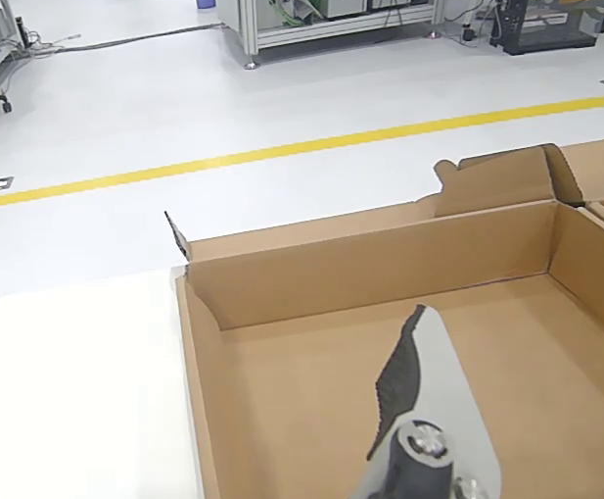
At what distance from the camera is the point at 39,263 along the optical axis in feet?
5.042

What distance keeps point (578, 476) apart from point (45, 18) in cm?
522.3

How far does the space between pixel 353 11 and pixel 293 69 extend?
1.784 ft

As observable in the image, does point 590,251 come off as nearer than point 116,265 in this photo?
Yes

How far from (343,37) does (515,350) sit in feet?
10.448

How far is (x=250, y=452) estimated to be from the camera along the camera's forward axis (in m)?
0.306

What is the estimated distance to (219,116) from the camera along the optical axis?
2.437 metres

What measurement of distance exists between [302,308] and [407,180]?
5.246 feet

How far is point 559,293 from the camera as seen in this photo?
1.458ft

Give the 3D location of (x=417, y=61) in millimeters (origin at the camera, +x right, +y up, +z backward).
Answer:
(611, 1027, -2883)

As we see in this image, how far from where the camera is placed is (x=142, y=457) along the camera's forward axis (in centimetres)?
31.3

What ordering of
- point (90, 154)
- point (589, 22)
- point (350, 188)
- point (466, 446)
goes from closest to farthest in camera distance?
point (466, 446) → point (350, 188) → point (90, 154) → point (589, 22)

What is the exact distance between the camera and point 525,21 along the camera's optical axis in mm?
2920

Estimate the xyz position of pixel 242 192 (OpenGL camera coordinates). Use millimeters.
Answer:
(-230, 225, -1880)

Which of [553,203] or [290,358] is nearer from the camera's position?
[290,358]

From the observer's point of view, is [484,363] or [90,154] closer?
[484,363]

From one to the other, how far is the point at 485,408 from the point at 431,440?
29.0cm

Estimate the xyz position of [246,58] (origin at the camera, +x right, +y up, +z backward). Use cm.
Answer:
(-34.8, 121.4, -306.4)

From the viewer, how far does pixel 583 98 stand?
8.130 feet

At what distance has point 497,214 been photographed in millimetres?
435

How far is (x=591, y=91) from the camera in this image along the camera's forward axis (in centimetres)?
253.1

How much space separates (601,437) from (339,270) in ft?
0.662

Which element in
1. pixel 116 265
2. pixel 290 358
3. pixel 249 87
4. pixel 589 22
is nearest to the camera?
pixel 290 358
